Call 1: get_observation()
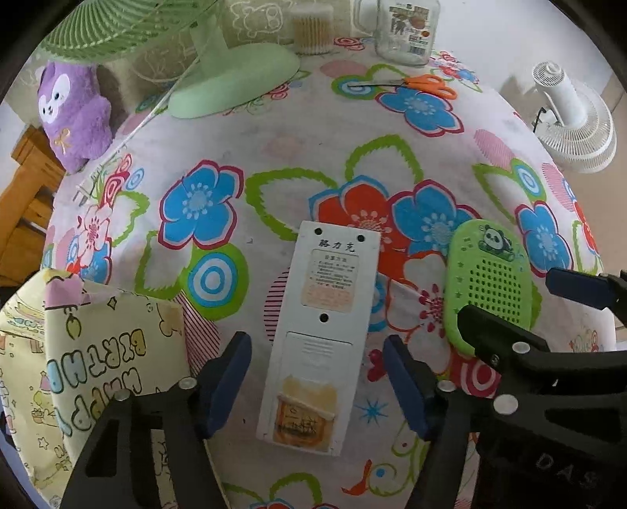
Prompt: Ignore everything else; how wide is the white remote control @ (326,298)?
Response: 43 mm

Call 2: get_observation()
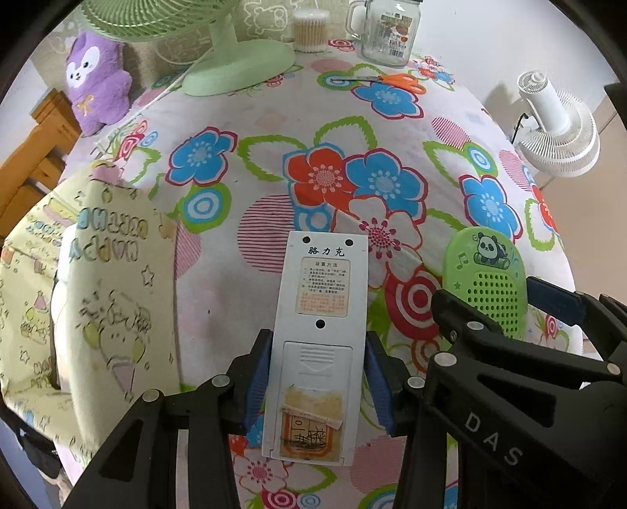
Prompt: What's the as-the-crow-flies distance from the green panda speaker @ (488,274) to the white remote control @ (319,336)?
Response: 108 mm

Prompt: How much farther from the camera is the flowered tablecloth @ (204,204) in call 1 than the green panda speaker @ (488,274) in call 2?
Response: 41 mm

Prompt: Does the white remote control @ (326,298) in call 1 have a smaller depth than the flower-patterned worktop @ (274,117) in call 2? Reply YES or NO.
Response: YES

